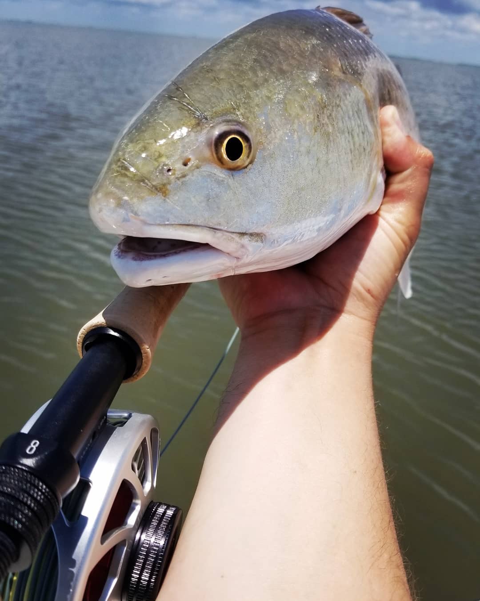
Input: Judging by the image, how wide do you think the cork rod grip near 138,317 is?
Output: 2.8 centimeters
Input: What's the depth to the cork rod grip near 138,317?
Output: 34.3 centimeters
